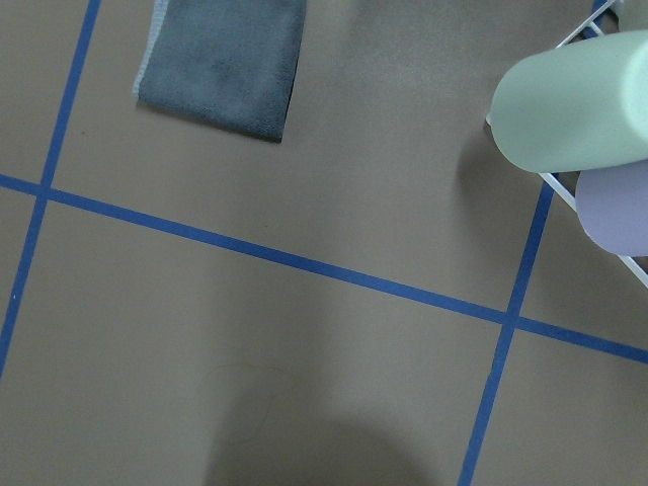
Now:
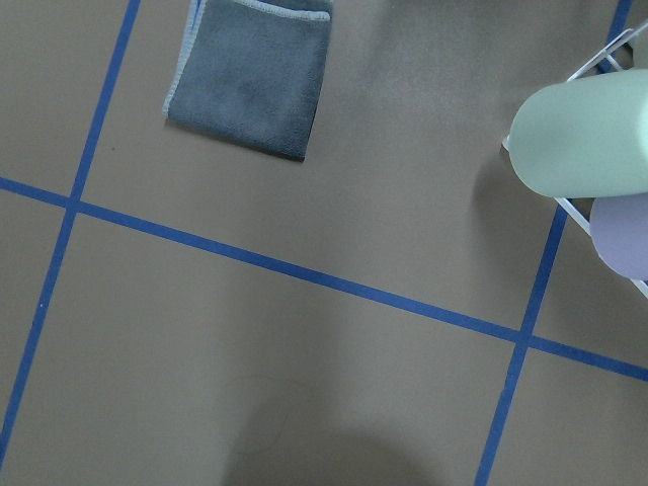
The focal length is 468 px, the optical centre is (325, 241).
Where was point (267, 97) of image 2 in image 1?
[242, 76]
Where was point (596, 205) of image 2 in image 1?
[582, 178]
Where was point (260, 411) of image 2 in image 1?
[243, 400]
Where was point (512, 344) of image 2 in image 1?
[499, 326]
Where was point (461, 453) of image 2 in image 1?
[448, 437]
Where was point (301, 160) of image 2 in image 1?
[278, 141]
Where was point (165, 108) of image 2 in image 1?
[135, 90]
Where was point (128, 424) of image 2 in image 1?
[107, 417]
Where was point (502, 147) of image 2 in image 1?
[485, 123]
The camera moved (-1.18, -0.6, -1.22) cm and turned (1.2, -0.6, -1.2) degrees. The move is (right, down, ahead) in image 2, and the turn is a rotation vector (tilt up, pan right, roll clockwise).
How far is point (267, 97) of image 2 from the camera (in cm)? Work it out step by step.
Same point in image 1: (242, 76)
Lens distortion: small
Corrected for the turn = (242, 76) rotated by (-1.2, 0.6, 1.2) degrees = (251, 86)
Disparity in x = 251 - 267 = -16 px
Pixels from centre = 251 - 325 = -74 px
Depth = (focal length × move right - pixels from centre × move ahead) / disparity = (468 × (-1.18) - (-74) × (-1.22)) / (-16) = (-552.24 - 90.28) / (-16) = -642.52 / (-16) = 40.2 cm
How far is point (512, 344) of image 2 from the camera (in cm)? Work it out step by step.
Same point in image 1: (499, 326)
Lens distortion: small
Corrected for the turn = (499, 326) rotated by (-1.2, 0.6, 1.2) degrees = (503, 340)
Disparity in x = 503 - 512 = -9 px, too small to triangulate
Estimated depth ≈ 38.3 cm
